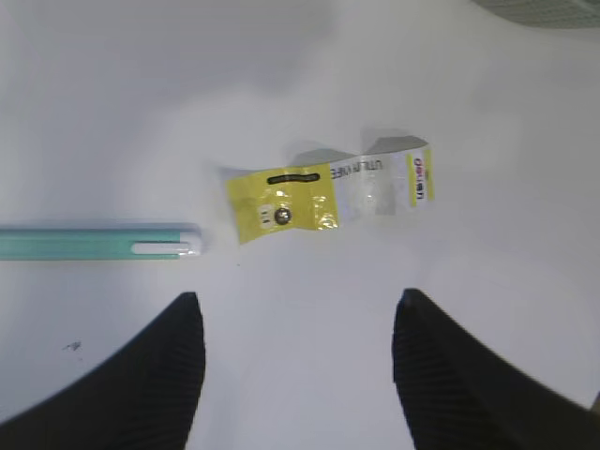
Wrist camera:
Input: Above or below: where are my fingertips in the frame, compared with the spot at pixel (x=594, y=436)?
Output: Above.
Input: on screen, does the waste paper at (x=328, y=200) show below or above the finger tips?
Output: Above.
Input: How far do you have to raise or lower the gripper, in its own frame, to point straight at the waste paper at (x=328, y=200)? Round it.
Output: 4 centimeters down.
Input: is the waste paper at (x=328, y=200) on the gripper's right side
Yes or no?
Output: Yes.
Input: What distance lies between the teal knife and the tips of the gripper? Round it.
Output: Approx. 17 centimeters.
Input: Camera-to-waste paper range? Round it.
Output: Approx. 27 centimeters.
